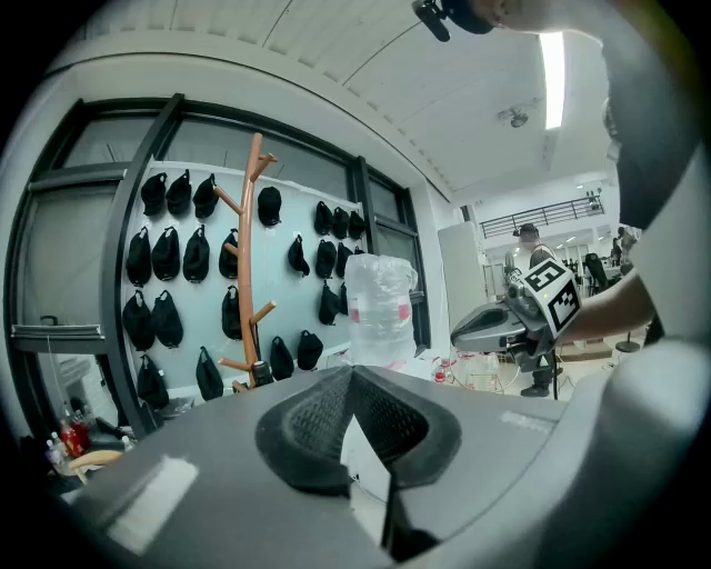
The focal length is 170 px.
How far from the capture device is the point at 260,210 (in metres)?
0.88

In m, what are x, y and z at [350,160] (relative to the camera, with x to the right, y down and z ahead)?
(-0.051, -1.307, 1.548)

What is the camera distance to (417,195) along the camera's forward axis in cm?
214.3

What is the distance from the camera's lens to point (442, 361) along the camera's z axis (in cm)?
133.1

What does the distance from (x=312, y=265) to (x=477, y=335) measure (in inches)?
41.85

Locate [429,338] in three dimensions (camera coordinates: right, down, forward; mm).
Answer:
(926, 687, 1947)

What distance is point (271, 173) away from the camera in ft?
3.37

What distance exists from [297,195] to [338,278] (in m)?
0.69

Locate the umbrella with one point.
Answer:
[262, 373]

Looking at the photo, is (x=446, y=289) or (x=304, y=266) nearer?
(x=304, y=266)

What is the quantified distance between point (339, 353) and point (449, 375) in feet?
2.97

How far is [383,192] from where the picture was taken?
2003mm

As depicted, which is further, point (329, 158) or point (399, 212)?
point (399, 212)

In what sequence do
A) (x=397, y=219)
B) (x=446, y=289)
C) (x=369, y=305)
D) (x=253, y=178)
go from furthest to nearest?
(x=397, y=219), (x=446, y=289), (x=369, y=305), (x=253, y=178)

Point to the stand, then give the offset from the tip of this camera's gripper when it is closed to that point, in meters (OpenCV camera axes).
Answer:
(247, 256), offset (-0.277, -0.122, 0.264)

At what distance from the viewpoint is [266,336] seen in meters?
0.88

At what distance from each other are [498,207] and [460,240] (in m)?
5.11

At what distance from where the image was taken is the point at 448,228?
6.107 ft

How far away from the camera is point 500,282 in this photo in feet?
5.98
